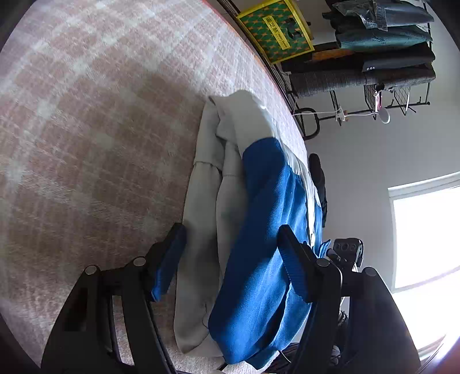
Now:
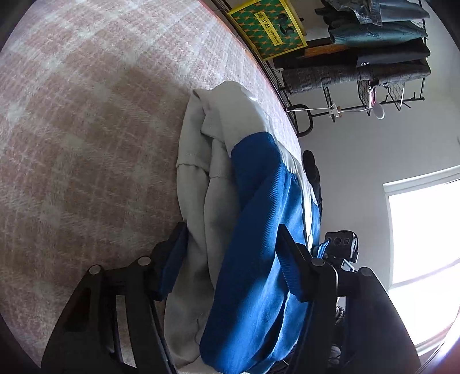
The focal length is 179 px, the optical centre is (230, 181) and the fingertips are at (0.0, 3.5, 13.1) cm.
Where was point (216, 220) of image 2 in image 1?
[226, 214]
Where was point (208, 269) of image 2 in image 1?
[218, 258]
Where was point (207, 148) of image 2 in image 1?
[221, 149]
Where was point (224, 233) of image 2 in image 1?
[233, 226]
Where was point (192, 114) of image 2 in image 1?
[208, 119]
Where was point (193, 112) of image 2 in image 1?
[209, 116]
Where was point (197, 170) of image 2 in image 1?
[212, 168]
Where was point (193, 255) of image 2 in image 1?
[205, 245]
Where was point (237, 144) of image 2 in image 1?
[248, 147]
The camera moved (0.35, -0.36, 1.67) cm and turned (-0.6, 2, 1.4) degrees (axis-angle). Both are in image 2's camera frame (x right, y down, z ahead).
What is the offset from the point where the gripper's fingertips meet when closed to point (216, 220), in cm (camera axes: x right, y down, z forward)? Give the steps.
Match in image 1: (226, 214)
Lens distortion: small
Without the rotation = (226, 214) rotated by (0.6, -2, -1.4) degrees = (221, 212)
Parallax in y = 212 − 220 = -8 px, too small to triangulate
Estimated depth ≈ 11.2 cm
Right of the camera = (x − centre x) × depth ÷ focal length = (216 − 230) × 11.2 ÷ 179 = -0.9 cm
Down from the camera = (y − centre y) × depth ÷ focal length = (220 − 181) × 11.2 ÷ 179 = 2.4 cm
Offset = (right, down, depth) − fingertips = (-0.9, 2.4, 11.2) − (0.0, 3.5, 13.1) = (-0.9, -1.1, -1.9) cm
Would closing now pinch that exact spot? maybe
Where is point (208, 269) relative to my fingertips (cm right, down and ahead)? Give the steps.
Match in image 1: (218, 258)
Lens distortion: too large to triangulate
Estimated depth ≈ 11.1 cm
Right of the camera ≈ -1.5 cm
Down from the camera ≈ 6.0 cm
Offset = (right, down, depth) − fingertips = (-1.5, 6.0, 11.1) − (0.0, 3.5, 13.1) = (-1.5, 2.5, -2.0) cm
Would closing now pinch that exact spot? no
